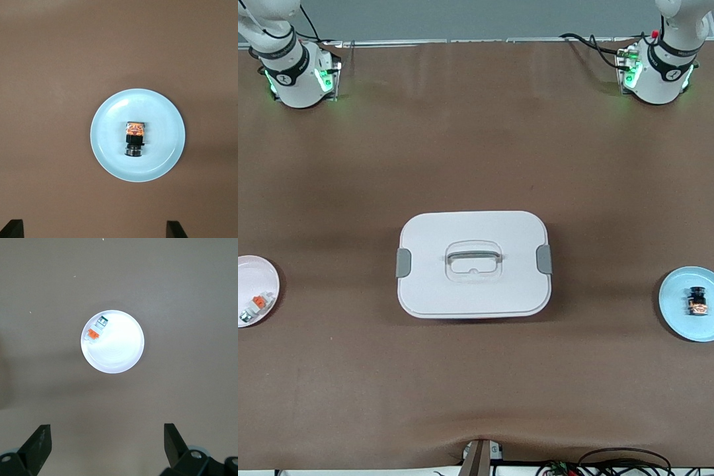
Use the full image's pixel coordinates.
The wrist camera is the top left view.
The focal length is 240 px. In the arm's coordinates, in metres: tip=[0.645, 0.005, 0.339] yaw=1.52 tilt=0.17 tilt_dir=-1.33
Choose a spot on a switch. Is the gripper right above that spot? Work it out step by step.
Switch: pixel (133, 139)
Where the gripper would land: (131, 152)
Gap right in the picture ≈ 0.005 m
Gap up in the picture ≈ 0.025 m
Picture right, in the arm's axes = (cos(yaw), sin(yaw)) = (cos(1.52), sin(1.52)) = (0.051, 0.999)
Picture up, in the arm's axes = (-sin(yaw), cos(yaw)) = (-0.999, 0.051)
Move = gap right * picture right + gap up * picture up = 0.005 * (0.051, 0.999) + 0.025 * (-0.999, 0.051) = (-0.025, 0.006) m
Target = tip + move = (0.645, 0.005) + (-0.025, 0.006) = (0.620, 0.011) m
Distance to move = sqrt((-0.025)^2 + 0.006^2) = 0.026 m
Lined up (within 0.02 m)? 0.026 >= 0.02, so no
